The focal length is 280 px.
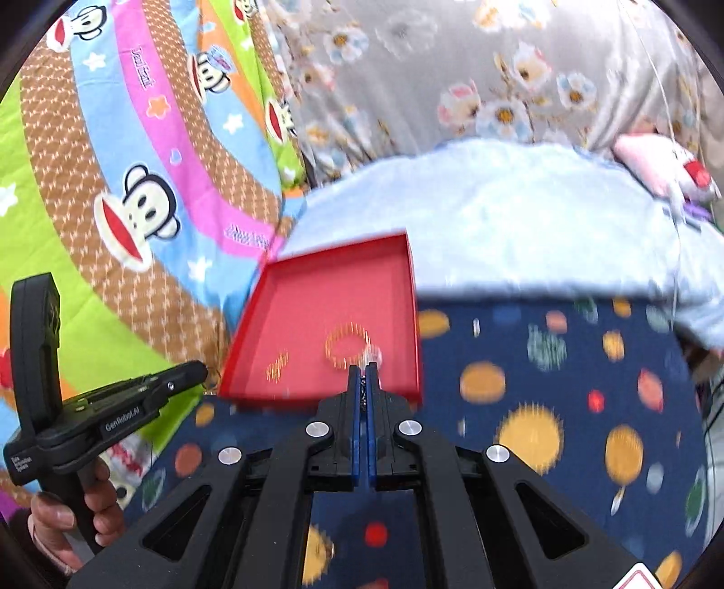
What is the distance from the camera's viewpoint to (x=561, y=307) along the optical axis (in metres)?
0.315

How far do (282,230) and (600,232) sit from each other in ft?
2.277

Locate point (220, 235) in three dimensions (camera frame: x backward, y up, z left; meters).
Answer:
(-0.555, 0.155, 0.319)

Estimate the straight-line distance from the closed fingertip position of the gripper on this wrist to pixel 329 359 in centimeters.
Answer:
22.3

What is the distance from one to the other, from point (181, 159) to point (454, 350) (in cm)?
67.6

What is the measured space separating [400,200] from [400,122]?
1.615 ft

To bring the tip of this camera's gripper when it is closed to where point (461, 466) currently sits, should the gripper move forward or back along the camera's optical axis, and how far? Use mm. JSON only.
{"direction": "back", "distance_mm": 62}

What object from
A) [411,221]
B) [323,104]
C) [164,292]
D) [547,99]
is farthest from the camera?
[323,104]

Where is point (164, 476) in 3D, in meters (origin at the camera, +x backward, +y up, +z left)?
(-0.250, -0.228, 0.266)

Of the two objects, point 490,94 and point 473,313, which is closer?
point 473,313

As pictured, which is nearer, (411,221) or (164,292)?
(164,292)

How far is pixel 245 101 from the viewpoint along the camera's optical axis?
2.105ft

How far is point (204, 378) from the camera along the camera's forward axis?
0.192 m

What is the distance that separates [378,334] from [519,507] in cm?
30.6

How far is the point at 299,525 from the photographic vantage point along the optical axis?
0.046 m

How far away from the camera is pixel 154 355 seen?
34.2 centimetres

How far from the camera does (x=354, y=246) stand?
42.0 cm

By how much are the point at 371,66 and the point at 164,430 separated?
117.7 cm

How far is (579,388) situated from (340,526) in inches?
10.69

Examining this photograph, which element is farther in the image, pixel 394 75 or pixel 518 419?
pixel 394 75

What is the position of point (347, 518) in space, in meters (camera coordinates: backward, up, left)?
(-0.195, -0.188, 0.014)

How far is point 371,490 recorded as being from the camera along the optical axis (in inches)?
8.37

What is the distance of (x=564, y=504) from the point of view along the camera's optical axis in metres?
0.041

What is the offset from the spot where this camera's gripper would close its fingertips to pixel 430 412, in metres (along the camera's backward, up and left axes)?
(-0.134, -0.072, -0.066)

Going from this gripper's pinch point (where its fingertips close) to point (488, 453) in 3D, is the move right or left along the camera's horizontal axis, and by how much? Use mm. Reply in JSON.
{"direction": "right", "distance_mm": 34}

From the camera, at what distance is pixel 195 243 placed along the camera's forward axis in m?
0.510

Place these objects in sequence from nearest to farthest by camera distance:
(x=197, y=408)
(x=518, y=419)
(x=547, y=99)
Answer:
(x=518, y=419), (x=197, y=408), (x=547, y=99)
